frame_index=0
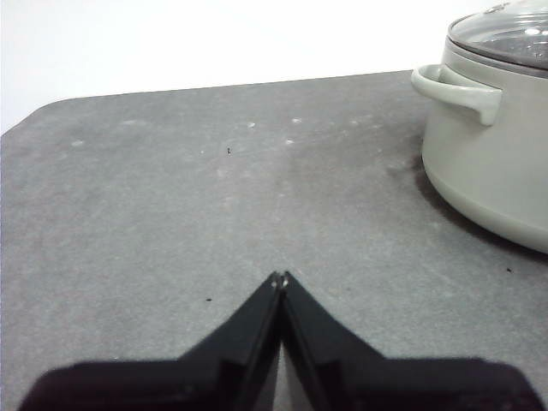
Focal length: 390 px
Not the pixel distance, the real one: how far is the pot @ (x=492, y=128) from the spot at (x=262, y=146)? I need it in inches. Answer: The direct distance between the pot @ (x=492, y=128) and the spot at (x=262, y=146) works out to 11.0 inches.
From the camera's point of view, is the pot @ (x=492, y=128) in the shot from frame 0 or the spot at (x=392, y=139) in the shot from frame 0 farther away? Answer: Seen from the camera, of the spot at (x=392, y=139) in the shot from frame 0 and the pot @ (x=492, y=128) in the shot from frame 0 the further one is the spot at (x=392, y=139) in the shot from frame 0.
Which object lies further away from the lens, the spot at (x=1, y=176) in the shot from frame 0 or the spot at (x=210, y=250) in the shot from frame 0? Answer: Of the pair the spot at (x=1, y=176) in the shot from frame 0 and the spot at (x=210, y=250) in the shot from frame 0, the one farther out is the spot at (x=1, y=176) in the shot from frame 0.
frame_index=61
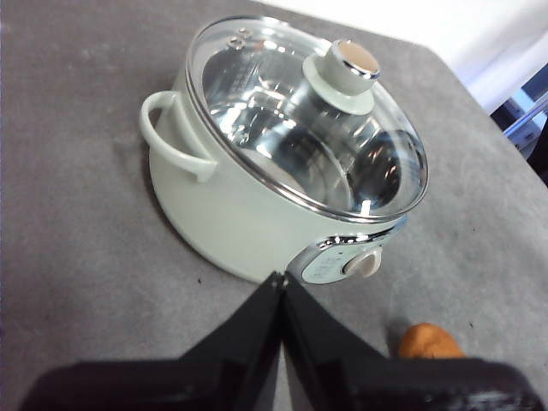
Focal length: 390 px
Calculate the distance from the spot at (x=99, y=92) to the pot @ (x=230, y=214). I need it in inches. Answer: The vector from the spot at (x=99, y=92) to the pot @ (x=230, y=214) has a length of 9.7 inches.
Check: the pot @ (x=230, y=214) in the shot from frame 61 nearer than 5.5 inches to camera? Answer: No.
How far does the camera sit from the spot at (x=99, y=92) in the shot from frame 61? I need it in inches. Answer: From the look of it, the spot at (x=99, y=92) in the shot from frame 61 is 16.9 inches from the camera.
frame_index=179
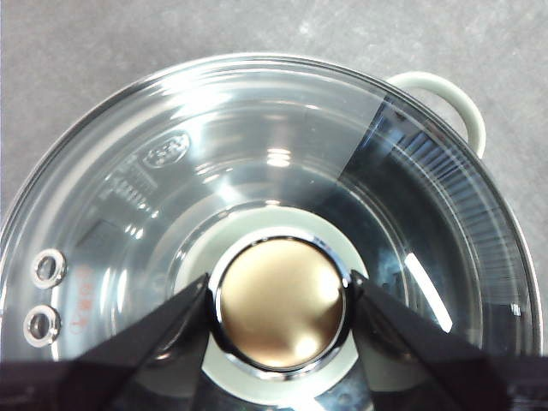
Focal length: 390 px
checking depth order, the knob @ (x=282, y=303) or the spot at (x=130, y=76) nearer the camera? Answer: The nearer to the camera, of the knob @ (x=282, y=303) and the spot at (x=130, y=76), is the knob @ (x=282, y=303).
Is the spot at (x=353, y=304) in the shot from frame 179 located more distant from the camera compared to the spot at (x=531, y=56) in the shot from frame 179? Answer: No.
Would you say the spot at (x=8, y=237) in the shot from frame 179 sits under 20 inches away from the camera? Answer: Yes.
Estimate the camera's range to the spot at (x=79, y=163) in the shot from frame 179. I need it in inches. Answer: Looking through the camera, the spot at (x=79, y=163) in the shot from frame 179 is about 7.3 inches away.
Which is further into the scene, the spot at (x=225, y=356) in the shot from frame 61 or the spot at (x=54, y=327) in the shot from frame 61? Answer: Comparing the spot at (x=225, y=356) in the shot from frame 61 with the spot at (x=54, y=327) in the shot from frame 61, the object at greater depth is the spot at (x=54, y=327) in the shot from frame 61.
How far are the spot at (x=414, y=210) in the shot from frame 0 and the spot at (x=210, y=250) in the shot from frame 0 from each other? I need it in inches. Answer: Measured in 3D, the distance from the spot at (x=414, y=210) in the shot from frame 0 to the spot at (x=210, y=250) in the shot from frame 0 is 7.4 inches.
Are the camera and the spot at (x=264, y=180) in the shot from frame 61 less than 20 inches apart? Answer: Yes.
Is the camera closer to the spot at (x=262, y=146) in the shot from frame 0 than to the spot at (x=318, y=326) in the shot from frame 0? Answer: No.
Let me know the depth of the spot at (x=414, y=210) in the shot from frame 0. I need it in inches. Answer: The spot at (x=414, y=210) in the shot from frame 0 is at a depth of 14.0 inches.
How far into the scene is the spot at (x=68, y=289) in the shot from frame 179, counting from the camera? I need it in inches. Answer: In camera coordinates, the spot at (x=68, y=289) in the shot from frame 179 has a depth of 7.3 inches.
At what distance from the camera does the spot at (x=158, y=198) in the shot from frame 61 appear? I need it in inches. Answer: Relative to the camera, the spot at (x=158, y=198) in the shot from frame 61 sits at a depth of 13.7 inches.
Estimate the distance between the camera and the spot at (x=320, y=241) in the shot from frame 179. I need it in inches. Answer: The picture puts the spot at (x=320, y=241) in the shot from frame 179 at a depth of 5.2 inches.
